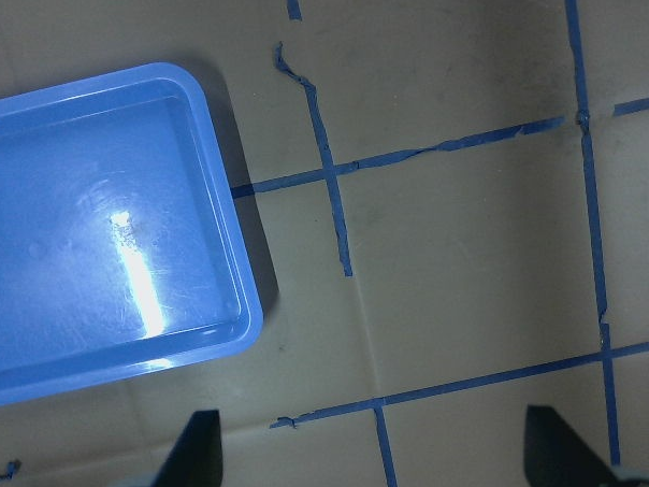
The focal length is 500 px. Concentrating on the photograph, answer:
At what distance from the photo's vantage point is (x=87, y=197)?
0.464 metres

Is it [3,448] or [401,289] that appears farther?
[3,448]

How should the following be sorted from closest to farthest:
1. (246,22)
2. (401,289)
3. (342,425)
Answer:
(246,22)
(401,289)
(342,425)

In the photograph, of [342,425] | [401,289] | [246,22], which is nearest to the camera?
[246,22]

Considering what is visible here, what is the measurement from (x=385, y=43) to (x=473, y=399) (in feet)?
1.181

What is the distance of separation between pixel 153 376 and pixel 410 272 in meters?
0.278

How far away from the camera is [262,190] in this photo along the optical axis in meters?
0.463

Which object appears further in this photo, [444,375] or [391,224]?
[444,375]

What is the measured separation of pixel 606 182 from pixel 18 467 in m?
0.658

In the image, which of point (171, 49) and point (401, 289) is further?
point (401, 289)

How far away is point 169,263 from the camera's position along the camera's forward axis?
0.477m

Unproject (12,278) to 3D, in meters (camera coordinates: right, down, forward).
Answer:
(-0.298, 0.034, 0.481)

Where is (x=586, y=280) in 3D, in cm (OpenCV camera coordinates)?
(25.8, 3.6, 48.3)

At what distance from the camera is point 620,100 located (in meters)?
0.445

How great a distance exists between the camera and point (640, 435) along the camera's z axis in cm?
52.1

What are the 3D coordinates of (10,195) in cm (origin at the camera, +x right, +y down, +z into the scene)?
(-29.0, -4.5, 46.4)

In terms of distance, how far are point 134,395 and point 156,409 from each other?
26mm

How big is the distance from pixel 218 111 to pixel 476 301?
0.304 metres

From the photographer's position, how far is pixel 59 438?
52.0cm

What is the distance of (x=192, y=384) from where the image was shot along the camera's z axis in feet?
1.661

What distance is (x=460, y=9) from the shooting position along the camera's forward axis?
0.428m

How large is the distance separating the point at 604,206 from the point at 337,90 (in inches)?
10.87

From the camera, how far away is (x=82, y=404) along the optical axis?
512mm
